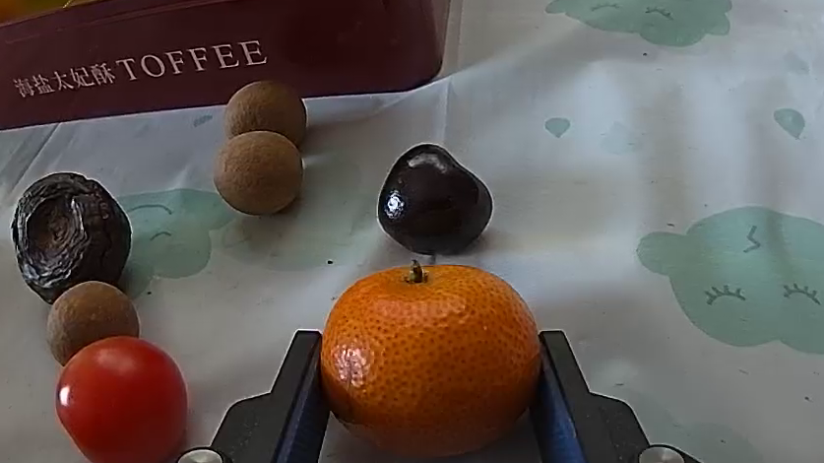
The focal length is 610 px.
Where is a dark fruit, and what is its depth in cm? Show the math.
Position in the image: (435, 206)
Edge pixels: (391, 170), (473, 241)
Span in the image = sqrt((473 - 391)^2 + (241 - 170)^2) = 108 px
Real span ≈ 2.6 cm
Distance = focal length * real span / span in the image = 610 * 2.6 / 108 = 14.7 cm
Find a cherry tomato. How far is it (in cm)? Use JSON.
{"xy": [118, 393], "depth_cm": 11.0}
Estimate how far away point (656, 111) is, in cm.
17.7
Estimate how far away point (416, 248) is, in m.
0.15
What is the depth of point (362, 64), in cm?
19.4
